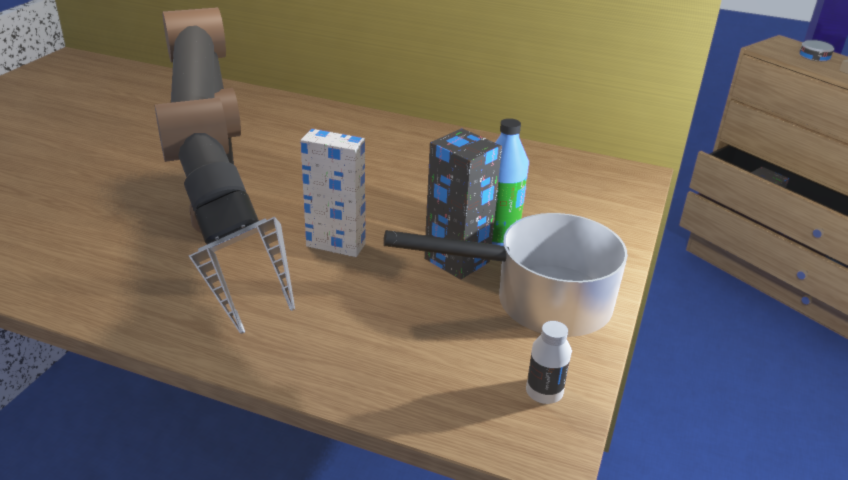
Distance from camera: which is greater, the spot at pixel (327, 234) or the bottle at (549, 364)?
(A) the spot at pixel (327, 234)
(B) the bottle at (549, 364)
A

What's the depth to the box at (462, 195)?
(A) 0.68 metres
(B) 1.10 metres
B

Give me the range from the camera to the pot at (549, 256).
(A) 0.69 metres
(B) 3.56 metres
(C) 2.06 metres
(D) 1.20 metres
D

What distance is the spot at pixel (595, 311) from the camera at?
(A) 1.06 metres
(B) 0.51 metres
A

Which one is more distant from the lens: the spot at pixel (299, 280) or the spot at pixel (263, 231)?
(A) the spot at pixel (263, 231)
(B) the spot at pixel (299, 280)
B

depth of the spot at pixel (514, 233)
(A) 0.59 metres
(B) 1.14 metres
(C) 2.18 metres
B

